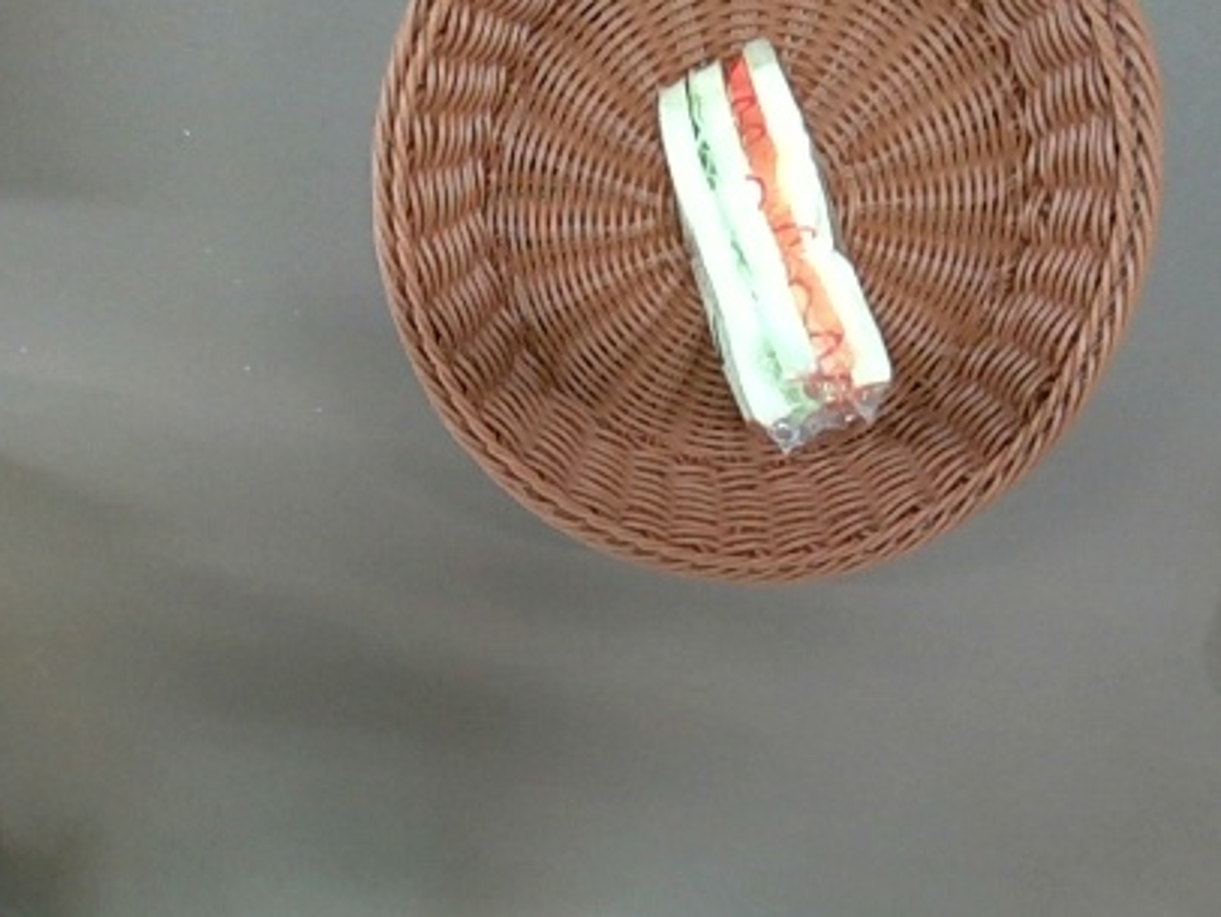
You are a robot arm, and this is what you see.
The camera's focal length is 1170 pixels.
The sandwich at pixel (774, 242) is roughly 2 in across.
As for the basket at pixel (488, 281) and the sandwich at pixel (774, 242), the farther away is the basket.
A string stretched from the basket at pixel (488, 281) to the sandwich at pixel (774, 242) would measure 6 in.
